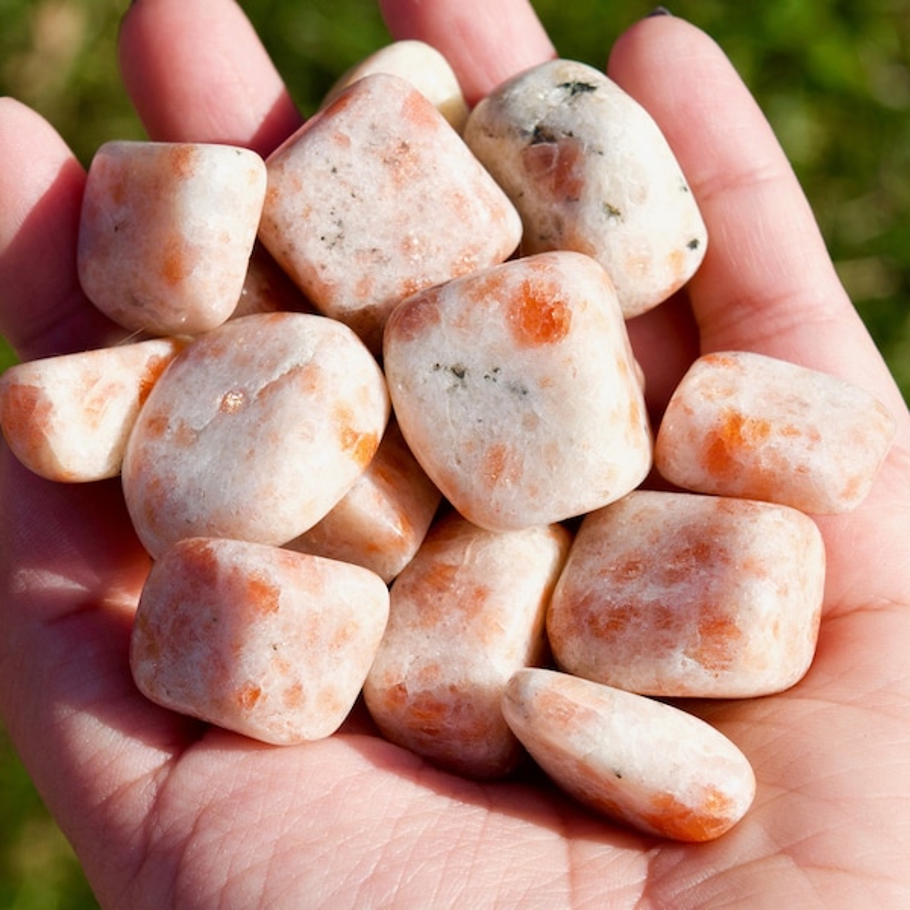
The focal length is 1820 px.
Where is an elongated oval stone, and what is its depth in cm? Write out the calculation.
Pixel: (690, 596)
Edges: (551, 605), (824, 587)
Apparent size = √((824 - 551)² + (605 - 587)²) = 274 px
True size ≈ 2.6 cm
Depth = focal length × true size / apparent size = 1820 × 2.6 / 274 = 17.3 cm
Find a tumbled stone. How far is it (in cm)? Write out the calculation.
Pixel: (520, 392)
Edges: (460, 279), (584, 510)
Apparent size = √((584 - 460)² + (510 - 279)²) = 262 px
True size ≈ 2.5 cm
Depth = focal length × true size / apparent size = 1820 × 2.5 / 262 = 17.4 cm
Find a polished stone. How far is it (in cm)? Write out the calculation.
Pixel: (592, 178)
Edges: (504, 84), (686, 281)
Apparent size = √((686 - 504)² + (281 - 84)²) = 268 px
True size ≈ 2.8 cm
Depth = focal length × true size / apparent size = 1820 × 2.8 / 268 = 19.0 cm
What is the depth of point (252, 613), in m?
0.163
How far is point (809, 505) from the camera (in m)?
0.179
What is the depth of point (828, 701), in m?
0.171
